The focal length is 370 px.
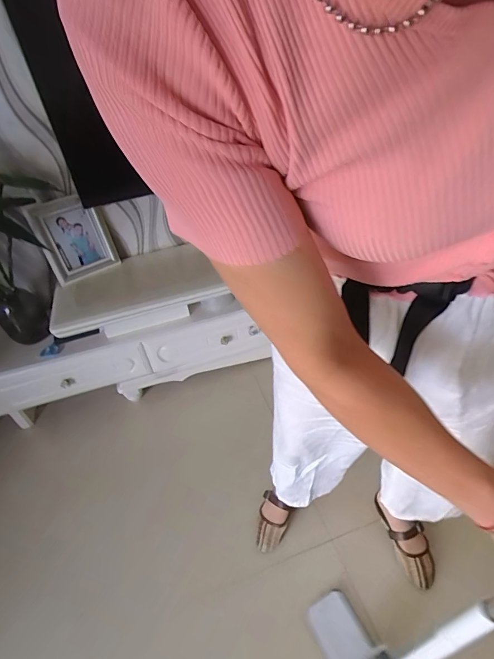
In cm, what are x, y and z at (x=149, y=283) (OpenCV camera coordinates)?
(-38.7, -18.3, 145.8)

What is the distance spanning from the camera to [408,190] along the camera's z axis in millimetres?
222

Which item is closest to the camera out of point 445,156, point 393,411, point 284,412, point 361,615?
point 445,156

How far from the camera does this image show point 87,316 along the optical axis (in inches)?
48.35

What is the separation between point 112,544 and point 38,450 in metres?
0.473

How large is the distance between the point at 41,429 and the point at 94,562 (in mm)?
547

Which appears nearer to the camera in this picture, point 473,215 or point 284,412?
point 473,215

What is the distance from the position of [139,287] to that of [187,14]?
4.373 feet

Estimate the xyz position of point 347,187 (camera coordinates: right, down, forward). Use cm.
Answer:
(6.1, -8.7, 22.3)

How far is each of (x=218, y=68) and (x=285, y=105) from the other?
35 millimetres

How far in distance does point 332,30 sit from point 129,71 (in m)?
0.091

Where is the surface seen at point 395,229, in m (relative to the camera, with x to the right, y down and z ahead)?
(0.102, -0.068, 0.252)

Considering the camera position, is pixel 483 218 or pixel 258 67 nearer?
pixel 258 67

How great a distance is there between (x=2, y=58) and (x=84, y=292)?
2.284 feet

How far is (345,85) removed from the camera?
17.0 cm

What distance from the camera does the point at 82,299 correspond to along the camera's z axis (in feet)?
4.252

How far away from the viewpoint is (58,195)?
124.6cm

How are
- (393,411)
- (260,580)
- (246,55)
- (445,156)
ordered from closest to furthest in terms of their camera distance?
(246,55) → (445,156) → (393,411) → (260,580)

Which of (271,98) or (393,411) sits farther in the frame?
(393,411)

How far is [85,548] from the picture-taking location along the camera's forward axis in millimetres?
1406

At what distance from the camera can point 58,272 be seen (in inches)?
51.75

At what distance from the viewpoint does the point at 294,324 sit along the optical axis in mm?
270

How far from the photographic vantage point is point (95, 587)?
4.561 ft
